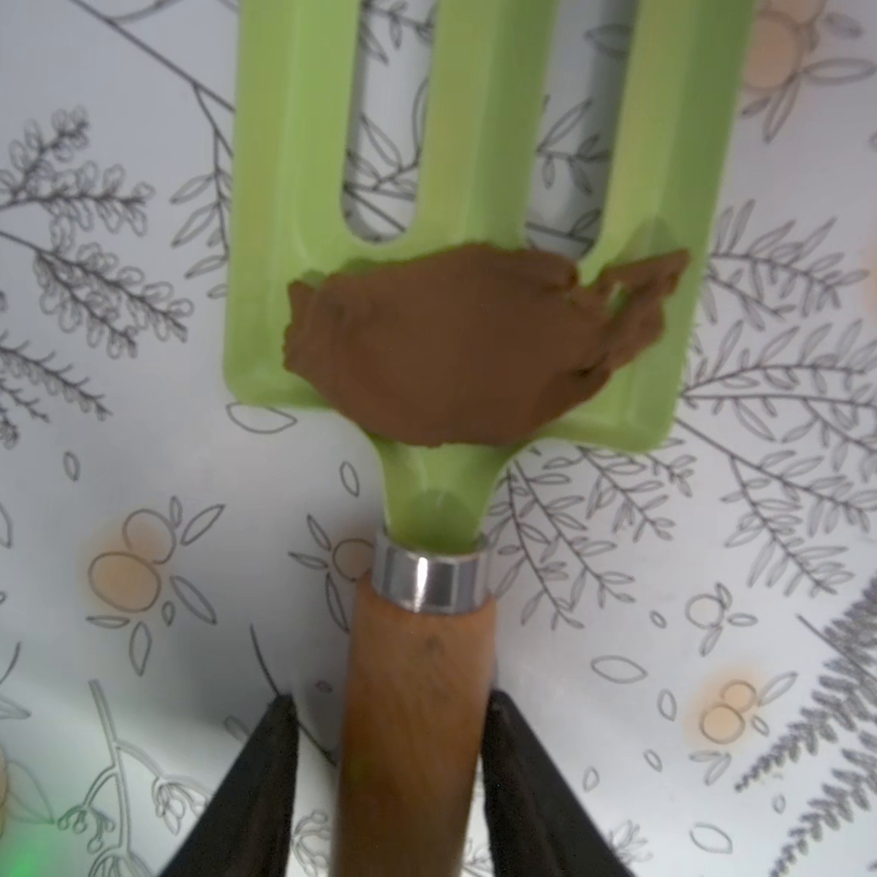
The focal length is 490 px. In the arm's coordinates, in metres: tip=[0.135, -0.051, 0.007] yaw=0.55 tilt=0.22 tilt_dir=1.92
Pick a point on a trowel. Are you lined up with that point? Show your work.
Trowel: at (473, 150)
Where the gripper would land: (385, 714)
Gap right in the image ~ 0.013 m
Gap up in the image ~ 0.092 m
Image right, in the arm's axes = (cos(yaw), sin(yaw)) = (cos(0.55), sin(0.55)) = (0.853, 0.523)
Image up, in the arm's axes = (-sin(yaw), cos(yaw)) = (-0.523, 0.853)
Move = gap right * image right + gap up * image up = 0.013 * (0.853, 0.523) + 0.092 * (-0.523, 0.853) = (-0.037, 0.085) m
Target = tip + move = (0.135, -0.051) + (-0.037, 0.085) = (0.098, 0.034) m
Distance to move = sqrt((-0.037)**2 + 0.085**2) = 0.093 m
Lined up (within 0.02 m)? 0.093 >= 0.02, so no
